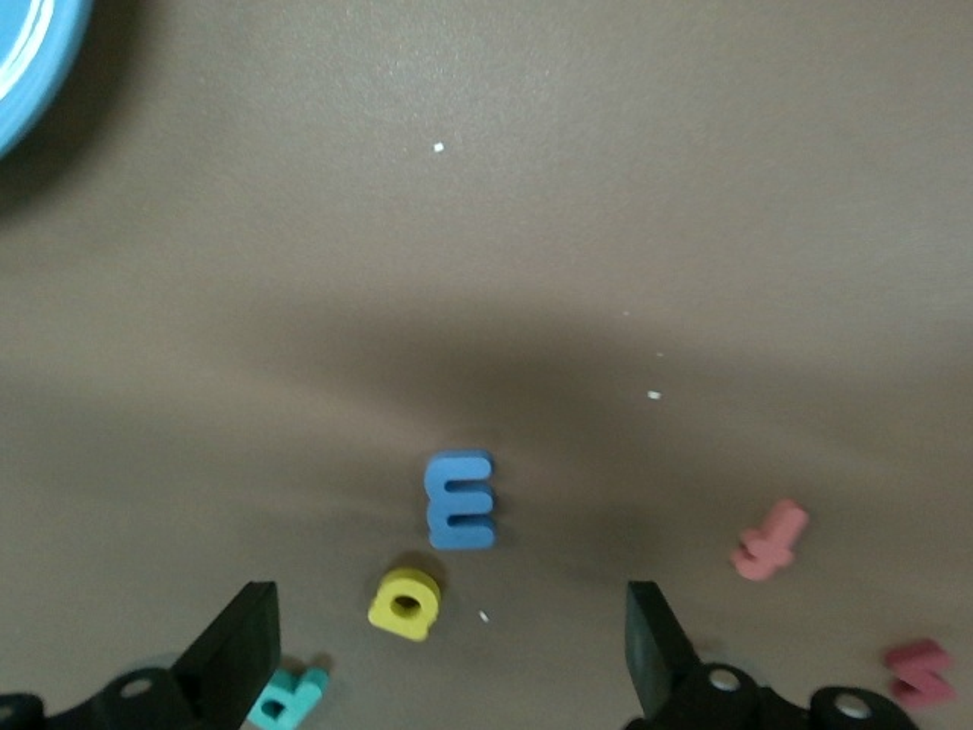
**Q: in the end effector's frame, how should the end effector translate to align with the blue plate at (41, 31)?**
10.7 cm left; 15.1 cm up

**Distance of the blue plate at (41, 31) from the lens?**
15.3 cm

